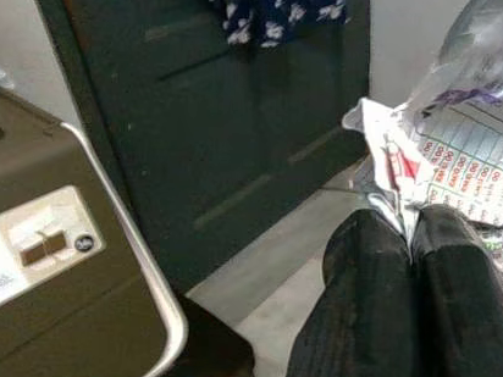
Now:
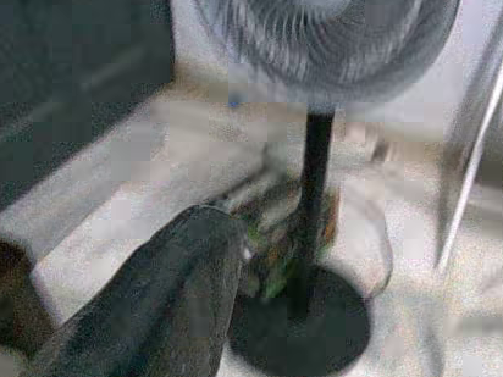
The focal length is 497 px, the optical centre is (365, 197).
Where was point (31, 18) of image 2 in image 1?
[259, 105]
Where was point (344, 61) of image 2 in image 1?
out of view
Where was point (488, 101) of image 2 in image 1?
out of view
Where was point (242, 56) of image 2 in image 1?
hidden
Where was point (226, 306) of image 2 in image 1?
on the gripper
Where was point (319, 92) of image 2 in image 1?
out of view
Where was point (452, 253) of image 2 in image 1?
out of view
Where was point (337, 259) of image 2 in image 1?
out of view
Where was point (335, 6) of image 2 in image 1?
out of view
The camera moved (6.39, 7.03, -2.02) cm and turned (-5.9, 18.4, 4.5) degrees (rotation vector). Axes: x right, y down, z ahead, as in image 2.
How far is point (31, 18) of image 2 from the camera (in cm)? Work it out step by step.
In image 1: (259, 105)
Lens distortion: small
Corrected for the turn = (259, 105) rotated by (5.9, -18.4, -4.5) degrees = (56, 51)
Shift in y = 51 - 18 = 33 px
Pixels from centre = 51 - 197 = -146 px
Depth = (focal length * move down - pixels from centre * move ahead) / shift = (497 * 7.03 - (-146) * (-2.02)) / 33 = (3493.91 - 294.92) / 33 = 3198.99 / 33 = 96.9 cm
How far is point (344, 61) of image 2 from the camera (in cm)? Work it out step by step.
In image 1: out of view, so can't triangulate
Estimated depth ≈ 50.9 cm
